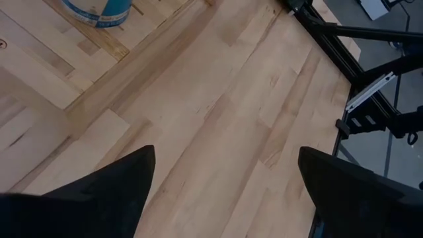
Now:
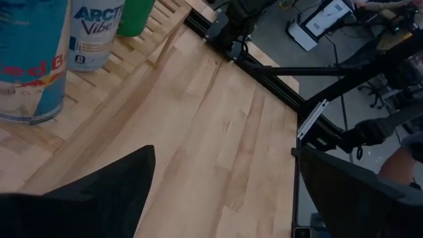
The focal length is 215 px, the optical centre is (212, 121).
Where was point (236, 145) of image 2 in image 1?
[281, 103]
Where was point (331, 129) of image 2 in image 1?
[385, 108]
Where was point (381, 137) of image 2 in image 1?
out of view
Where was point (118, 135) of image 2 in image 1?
[167, 69]
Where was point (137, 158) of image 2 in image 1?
on the gripper
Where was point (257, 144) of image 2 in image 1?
[302, 107]
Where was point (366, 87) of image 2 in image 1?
out of view
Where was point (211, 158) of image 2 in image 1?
[253, 112]
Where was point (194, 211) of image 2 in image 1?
[229, 158]
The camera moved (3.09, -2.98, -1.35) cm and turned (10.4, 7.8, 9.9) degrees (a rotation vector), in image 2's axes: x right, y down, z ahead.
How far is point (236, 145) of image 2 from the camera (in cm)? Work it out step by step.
In image 1: (281, 103)
Lens distortion: small
With the camera's turn undone = (281, 103) rotated by (-10.4, -7.8, -9.9) degrees = (249, 133)
Disparity in x = 249 - 236 = 13 px
Pixels from centre = 249 - 212 = 37 px
Depth = (focal length * move right - pixels from centre * move ahead) / disparity = (215 * 3.09 - 37 * (-1.35)) / 13 = (664.35 - (-49.95)) / 13 = 714.3 / 13 = 54.9 cm
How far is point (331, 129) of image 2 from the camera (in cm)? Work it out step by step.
In image 1: (385, 108)
Lens distortion: small
With the camera's turn undone = (385, 108) rotated by (-10.4, -7.8, -9.9) degrees = (340, 122)
Disparity in x = 340 - 331 = 9 px, too small to triangulate
Depth: about 82.9 cm
